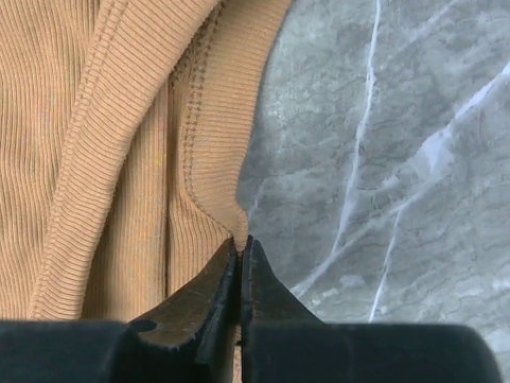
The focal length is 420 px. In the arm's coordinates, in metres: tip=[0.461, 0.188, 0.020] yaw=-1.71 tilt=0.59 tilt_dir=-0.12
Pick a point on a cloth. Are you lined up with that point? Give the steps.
Cloth: at (84, 77)
Spot straight below the gripper: (241, 247)
Error right in the picture ≈ -0.045 m
Error up in the picture ≈ 0.059 m
Picture right, in the arm's axes = (cos(yaw), sin(yaw)) = (cos(-1.71), sin(-1.71)) = (-0.139, -0.990)
Picture up, in the arm's axes = (-sin(yaw), cos(yaw)) = (0.990, -0.139)
Move = error right · picture right + error up · picture up = -0.045 · (-0.139, -0.990) + 0.059 · (0.990, -0.139) = (0.065, 0.036) m
New position = tip + move = (0.461, 0.188) + (0.065, 0.036) = (0.526, 0.224) m
Length of the move = √(0.065² + 0.036²) = 0.074 m
Lined up (within 0.02 m)? 0.074 ≥ 0.02, so no
